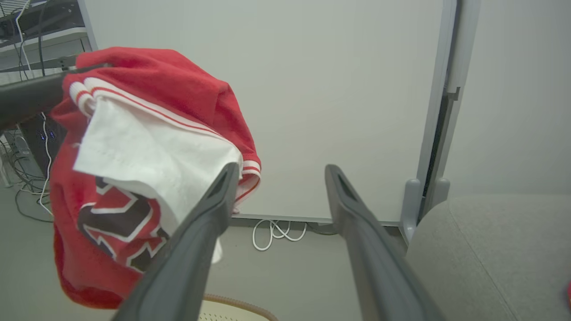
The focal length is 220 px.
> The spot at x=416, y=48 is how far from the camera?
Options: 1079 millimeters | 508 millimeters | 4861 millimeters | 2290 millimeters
508 millimeters
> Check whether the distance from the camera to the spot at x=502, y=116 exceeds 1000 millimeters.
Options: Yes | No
No
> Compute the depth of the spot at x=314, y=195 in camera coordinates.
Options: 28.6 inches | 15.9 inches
28.6 inches
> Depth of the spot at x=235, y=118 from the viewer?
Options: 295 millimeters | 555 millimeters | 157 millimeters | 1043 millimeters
157 millimeters
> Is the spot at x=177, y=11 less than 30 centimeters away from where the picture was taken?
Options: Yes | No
No
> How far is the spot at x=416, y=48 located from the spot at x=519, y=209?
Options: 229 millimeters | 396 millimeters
396 millimeters
